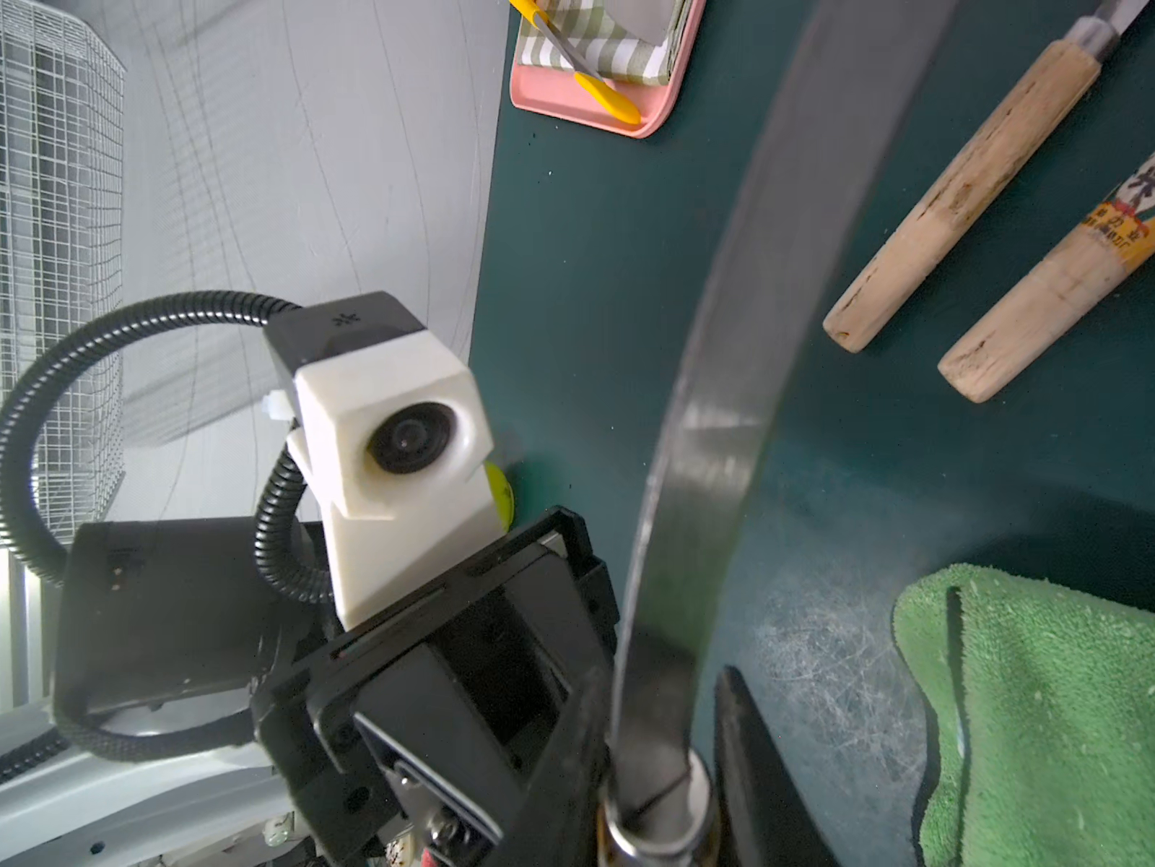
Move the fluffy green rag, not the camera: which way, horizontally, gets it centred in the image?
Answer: left
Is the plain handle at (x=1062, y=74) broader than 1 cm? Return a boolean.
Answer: true
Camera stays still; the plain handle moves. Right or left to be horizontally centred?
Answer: left
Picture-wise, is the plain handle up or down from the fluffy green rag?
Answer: up
